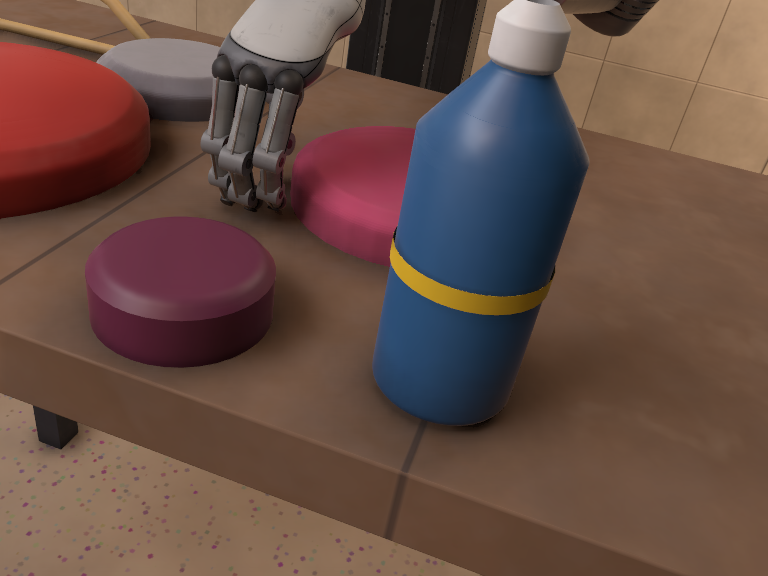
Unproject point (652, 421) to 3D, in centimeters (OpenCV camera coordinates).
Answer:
(14.6, 7.3, 37.7)

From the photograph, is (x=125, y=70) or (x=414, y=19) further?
(x=414, y=19)

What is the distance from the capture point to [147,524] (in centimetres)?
118.5

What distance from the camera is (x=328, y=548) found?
47.28 inches

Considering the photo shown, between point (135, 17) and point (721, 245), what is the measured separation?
0.728 metres

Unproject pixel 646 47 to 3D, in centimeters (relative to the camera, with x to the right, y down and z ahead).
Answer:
(78.5, -71.9, 206.9)

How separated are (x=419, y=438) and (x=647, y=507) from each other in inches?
4.38

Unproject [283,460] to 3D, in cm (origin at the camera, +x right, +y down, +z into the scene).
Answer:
(-4.9, 8.5, 34.1)

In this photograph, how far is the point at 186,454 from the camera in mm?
362

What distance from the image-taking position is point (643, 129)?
2.186 meters

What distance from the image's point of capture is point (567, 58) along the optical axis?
2.152 meters

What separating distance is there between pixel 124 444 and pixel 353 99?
2.937 ft

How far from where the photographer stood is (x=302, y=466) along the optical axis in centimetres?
33.9

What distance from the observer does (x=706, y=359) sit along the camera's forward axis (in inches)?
17.11

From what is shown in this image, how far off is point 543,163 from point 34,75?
0.443m

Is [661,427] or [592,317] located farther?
[592,317]

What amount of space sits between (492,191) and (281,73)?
0.216m

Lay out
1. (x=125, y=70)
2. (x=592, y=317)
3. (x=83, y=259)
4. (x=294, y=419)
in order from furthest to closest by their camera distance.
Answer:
(x=125, y=70)
(x=592, y=317)
(x=83, y=259)
(x=294, y=419)

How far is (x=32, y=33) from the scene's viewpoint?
28.94 inches

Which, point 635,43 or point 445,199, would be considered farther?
point 635,43

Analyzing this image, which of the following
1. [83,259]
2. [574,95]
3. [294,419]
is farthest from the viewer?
[574,95]

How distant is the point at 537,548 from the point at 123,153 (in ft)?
1.259

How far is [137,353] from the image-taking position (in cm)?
35.1
